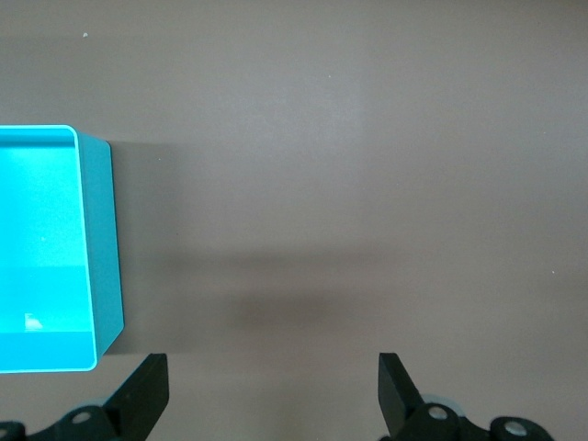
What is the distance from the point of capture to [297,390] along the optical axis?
23.51 inches

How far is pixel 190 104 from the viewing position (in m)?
0.53

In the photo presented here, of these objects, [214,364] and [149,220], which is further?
[214,364]

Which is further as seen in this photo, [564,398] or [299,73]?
[564,398]

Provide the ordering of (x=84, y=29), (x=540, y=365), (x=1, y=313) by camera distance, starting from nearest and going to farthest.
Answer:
(x=84, y=29) < (x=1, y=313) < (x=540, y=365)

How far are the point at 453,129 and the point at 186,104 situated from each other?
1.322 ft

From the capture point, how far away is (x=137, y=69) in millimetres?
516

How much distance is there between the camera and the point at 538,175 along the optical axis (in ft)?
1.82

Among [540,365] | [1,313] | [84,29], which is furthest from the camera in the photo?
[540,365]

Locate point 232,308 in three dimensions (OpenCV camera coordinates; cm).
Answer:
(-10.3, 13.5, 57.3)

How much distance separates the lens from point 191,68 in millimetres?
518

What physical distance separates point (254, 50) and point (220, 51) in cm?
5.1

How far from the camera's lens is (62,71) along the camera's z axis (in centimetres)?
51.4

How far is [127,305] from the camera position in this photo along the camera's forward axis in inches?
22.36

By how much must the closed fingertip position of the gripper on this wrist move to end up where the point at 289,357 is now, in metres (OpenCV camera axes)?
(-0.001, 0.159, 0.424)

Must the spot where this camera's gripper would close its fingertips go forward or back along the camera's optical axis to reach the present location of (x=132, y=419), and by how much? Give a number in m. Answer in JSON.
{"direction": "back", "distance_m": 0.046}

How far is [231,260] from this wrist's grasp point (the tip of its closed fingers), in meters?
0.41

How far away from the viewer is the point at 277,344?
1.917 feet

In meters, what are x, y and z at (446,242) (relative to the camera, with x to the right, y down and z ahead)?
(0.238, 0.028, 0.566)

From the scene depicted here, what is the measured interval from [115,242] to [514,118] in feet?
2.10

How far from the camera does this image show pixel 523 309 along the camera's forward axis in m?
0.59

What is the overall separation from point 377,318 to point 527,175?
0.33m

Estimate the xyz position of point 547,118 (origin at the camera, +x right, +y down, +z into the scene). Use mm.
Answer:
(384, -162, 541)

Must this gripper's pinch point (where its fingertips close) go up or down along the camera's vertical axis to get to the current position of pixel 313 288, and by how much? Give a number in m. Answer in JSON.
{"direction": "down", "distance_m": 0.040}

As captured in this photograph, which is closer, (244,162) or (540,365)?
(244,162)

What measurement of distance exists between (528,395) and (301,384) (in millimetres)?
394

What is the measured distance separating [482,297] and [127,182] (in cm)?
59.4
